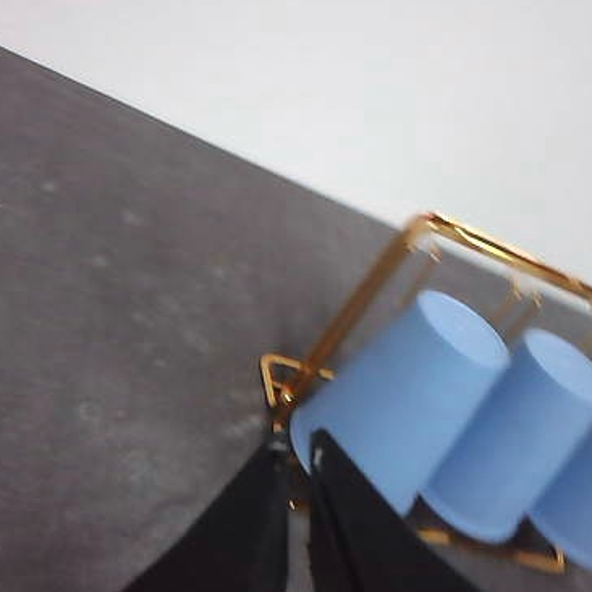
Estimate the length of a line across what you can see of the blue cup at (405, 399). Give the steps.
Real span ≈ 6.8 cm
Opposite edges: (348, 361), (457, 434)
Span in the image = sqrt((457 - 348)^2 + (434 - 361)^2) = 131 px
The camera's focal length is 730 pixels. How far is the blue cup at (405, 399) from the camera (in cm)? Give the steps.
Distance from the camera = focal length * real span / span in the image = 730 * 6.8 / 131 = 37.9 cm
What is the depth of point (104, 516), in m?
0.363
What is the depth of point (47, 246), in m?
0.497
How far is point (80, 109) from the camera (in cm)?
66.9
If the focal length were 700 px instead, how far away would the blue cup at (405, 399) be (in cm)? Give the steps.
Distance from the camera = focal length * real span / span in the image = 700 * 6.8 / 131 = 36.3 cm
